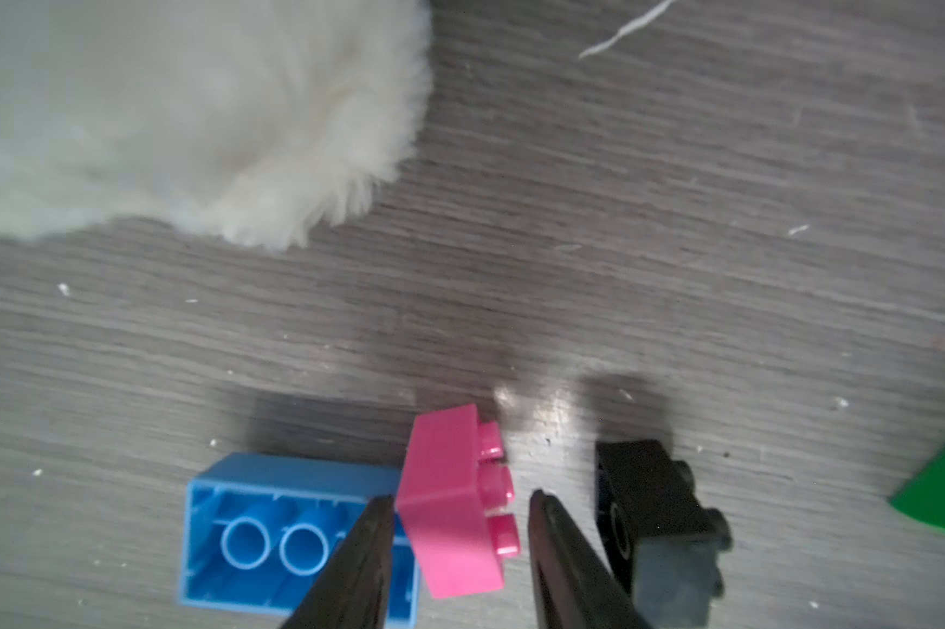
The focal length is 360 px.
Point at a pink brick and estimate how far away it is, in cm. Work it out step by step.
Location: (456, 483)
Opposite edges: (399, 512), (512, 491)
Size in the image = √((512 − 399)² + (512 − 491)²) = 115 px
Actual size ≈ 2.7 cm
Distance from the camera = focal length × actual size ÷ size in the image = 360 × 2.7 ÷ 115 = 8.5 cm
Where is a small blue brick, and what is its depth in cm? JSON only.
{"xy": [272, 510], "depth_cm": 10.3}
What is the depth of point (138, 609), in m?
0.149
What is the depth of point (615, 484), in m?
0.098
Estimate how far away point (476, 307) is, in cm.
9.8
